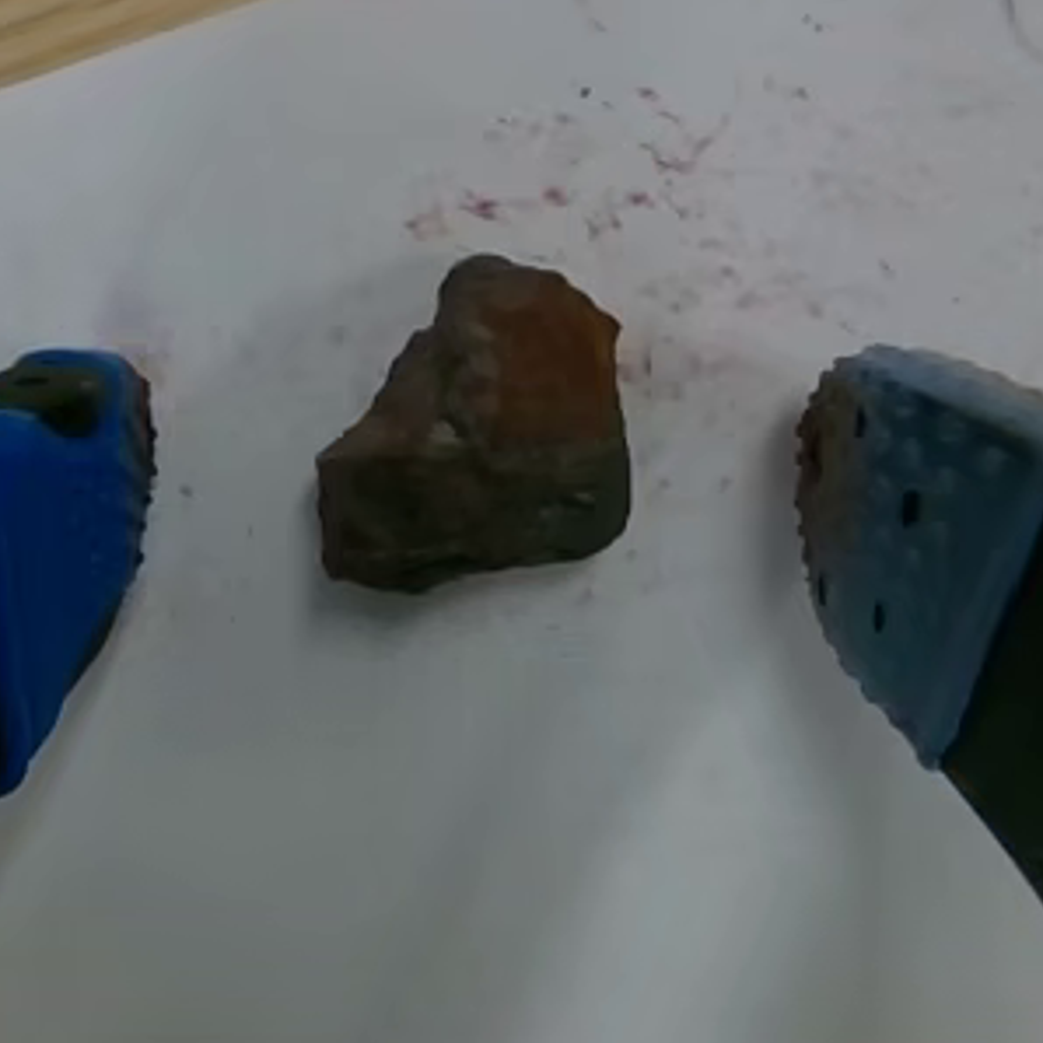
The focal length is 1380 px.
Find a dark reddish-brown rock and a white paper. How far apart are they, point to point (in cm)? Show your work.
Dark reddish-brown rock: at (474, 467), depth ~ 10.6 cm
White paper: at (694, 946), depth ~ 12.9 cm
Gap across the image ~ 5.2 cm
Depth gap = 12.9 - 10.6 = 2.3 cm
Straight-line distance = sqrt(gap across the image**2 + depth gap**2) = sqrt(5.2**2 + 2.3**2) = 5.7 cm
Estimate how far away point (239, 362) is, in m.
0.12
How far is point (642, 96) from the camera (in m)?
0.12
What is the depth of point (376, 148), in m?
0.12
